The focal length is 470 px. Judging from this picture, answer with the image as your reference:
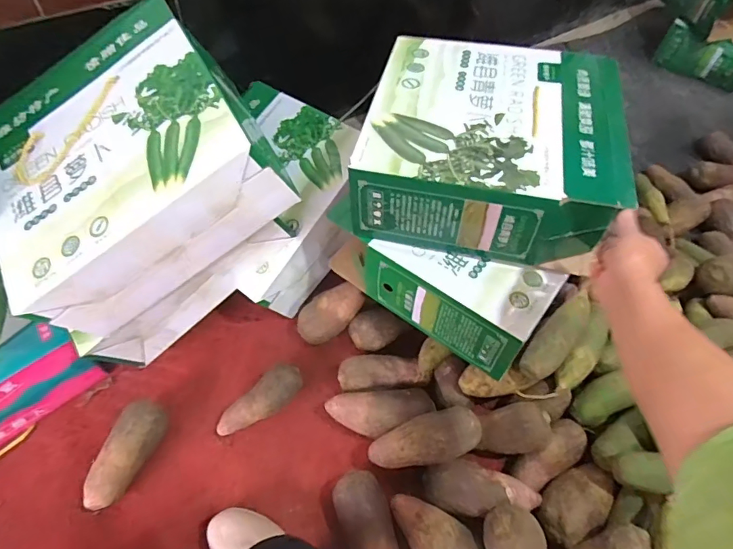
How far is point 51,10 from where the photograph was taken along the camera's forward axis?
0.689 m

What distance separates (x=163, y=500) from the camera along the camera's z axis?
0.729 m

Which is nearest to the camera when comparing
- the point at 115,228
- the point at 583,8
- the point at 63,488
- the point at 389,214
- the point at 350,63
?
the point at 115,228

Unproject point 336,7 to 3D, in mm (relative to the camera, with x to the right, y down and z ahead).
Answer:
(-71, -643, 1120)

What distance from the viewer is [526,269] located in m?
0.674

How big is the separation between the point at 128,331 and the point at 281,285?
0.251 m

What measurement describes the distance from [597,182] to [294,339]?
0.591 m

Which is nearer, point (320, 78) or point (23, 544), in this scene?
point (23, 544)

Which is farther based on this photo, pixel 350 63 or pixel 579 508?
pixel 350 63

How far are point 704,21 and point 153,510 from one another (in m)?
1.864

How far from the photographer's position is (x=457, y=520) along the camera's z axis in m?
0.679

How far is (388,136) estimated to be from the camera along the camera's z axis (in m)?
0.645

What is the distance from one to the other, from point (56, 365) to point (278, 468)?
1.251 ft

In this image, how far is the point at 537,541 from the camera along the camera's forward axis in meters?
0.640

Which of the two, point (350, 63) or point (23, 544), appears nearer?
point (23, 544)

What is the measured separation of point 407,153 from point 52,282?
1.524ft

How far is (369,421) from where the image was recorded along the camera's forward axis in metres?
0.753

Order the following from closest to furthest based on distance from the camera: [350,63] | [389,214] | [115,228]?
1. [115,228]
2. [389,214]
3. [350,63]

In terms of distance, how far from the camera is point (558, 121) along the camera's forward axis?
656mm

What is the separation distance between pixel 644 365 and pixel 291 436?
574 millimetres

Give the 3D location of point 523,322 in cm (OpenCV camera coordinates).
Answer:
(20.8, 6.3, 61.8)

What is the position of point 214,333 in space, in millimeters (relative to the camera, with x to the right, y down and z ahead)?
(-287, 112, 887)

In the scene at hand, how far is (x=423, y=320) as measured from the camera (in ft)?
2.439
